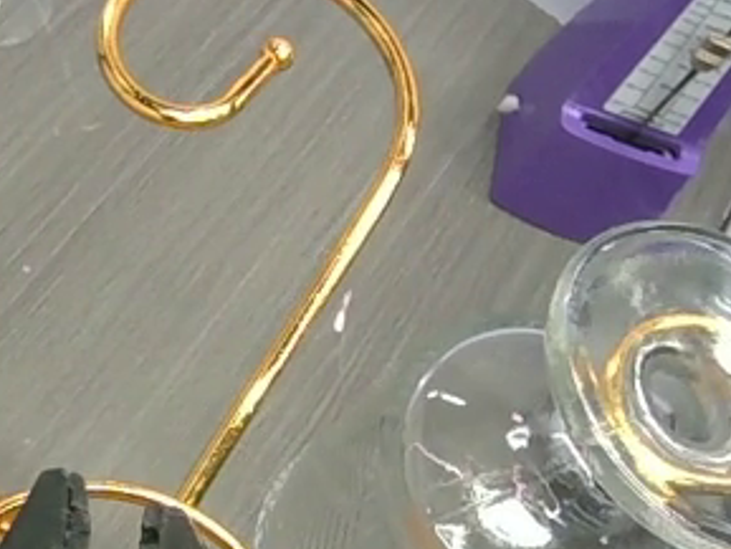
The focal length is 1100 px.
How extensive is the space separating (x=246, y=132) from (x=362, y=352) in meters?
0.143

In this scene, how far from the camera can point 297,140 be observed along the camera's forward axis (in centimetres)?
63.0

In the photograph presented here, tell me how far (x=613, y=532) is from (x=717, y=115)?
0.476 meters

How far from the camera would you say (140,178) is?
0.579 meters

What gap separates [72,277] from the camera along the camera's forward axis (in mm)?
535

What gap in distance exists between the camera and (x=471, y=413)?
183 mm

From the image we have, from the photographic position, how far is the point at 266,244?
0.587 meters

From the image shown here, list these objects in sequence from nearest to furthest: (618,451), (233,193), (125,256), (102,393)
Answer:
(618,451) → (102,393) → (125,256) → (233,193)

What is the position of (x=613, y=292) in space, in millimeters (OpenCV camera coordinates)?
(37, 3, 181)

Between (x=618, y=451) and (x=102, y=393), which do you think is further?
(x=102, y=393)

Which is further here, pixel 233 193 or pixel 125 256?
pixel 233 193

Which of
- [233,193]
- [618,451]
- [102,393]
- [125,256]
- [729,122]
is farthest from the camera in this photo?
[729,122]

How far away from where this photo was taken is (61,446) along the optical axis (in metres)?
0.489

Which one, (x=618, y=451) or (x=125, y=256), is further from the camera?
(x=125, y=256)

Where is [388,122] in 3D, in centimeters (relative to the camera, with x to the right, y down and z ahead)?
(0.9, -8.7, 66.0)

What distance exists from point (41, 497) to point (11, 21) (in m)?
0.521

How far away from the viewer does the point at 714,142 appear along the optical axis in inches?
29.71

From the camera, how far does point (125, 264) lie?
549mm

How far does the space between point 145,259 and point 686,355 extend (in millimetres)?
409

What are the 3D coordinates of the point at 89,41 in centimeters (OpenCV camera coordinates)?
(-15.6, -13.1, 61.4)

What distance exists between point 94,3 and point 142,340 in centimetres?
21.6

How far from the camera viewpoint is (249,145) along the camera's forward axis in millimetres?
616

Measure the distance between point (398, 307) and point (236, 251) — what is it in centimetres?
9.2
